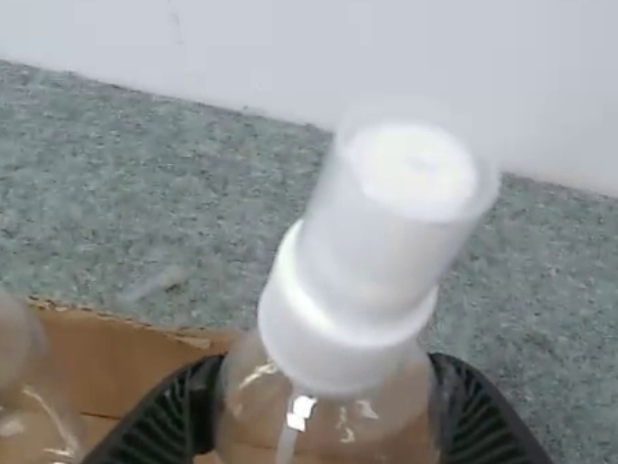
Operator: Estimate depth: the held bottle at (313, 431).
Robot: 4 inches
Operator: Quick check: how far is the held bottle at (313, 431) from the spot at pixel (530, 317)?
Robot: 6 inches
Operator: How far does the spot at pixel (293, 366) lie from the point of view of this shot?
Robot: 4 inches
